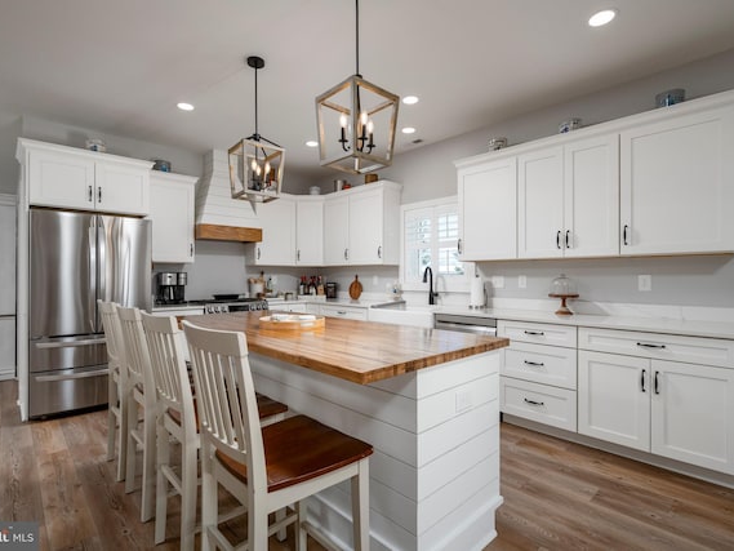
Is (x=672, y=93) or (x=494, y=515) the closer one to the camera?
(x=494, y=515)

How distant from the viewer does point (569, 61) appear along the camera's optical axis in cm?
284

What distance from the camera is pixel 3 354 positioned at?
483 centimetres

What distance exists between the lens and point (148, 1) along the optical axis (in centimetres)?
222

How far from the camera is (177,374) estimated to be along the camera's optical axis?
158 cm

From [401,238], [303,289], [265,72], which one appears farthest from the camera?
[303,289]

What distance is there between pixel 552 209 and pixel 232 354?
117 inches

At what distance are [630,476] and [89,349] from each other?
4.34 m

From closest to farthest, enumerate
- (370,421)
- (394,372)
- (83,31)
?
(394,372), (370,421), (83,31)

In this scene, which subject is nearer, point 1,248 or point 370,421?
point 370,421

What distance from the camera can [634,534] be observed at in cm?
192

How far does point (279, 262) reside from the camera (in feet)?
17.6

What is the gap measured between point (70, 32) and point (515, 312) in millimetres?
3791

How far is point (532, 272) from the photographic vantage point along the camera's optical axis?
3.70 meters

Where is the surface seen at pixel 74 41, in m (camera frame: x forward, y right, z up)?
(2.57, -1.92, 1.53)

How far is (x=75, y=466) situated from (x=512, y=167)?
3.98m

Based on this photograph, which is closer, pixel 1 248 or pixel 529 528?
pixel 529 528

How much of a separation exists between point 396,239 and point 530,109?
6.72ft

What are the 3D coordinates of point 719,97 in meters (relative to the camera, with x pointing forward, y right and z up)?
(2.49, 2.19, 1.11)

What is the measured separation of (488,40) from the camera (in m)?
2.60

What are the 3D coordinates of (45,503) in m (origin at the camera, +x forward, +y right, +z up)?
(2.14, -1.75, -1.24)

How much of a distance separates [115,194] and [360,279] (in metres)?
3.03

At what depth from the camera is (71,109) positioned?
3.54m
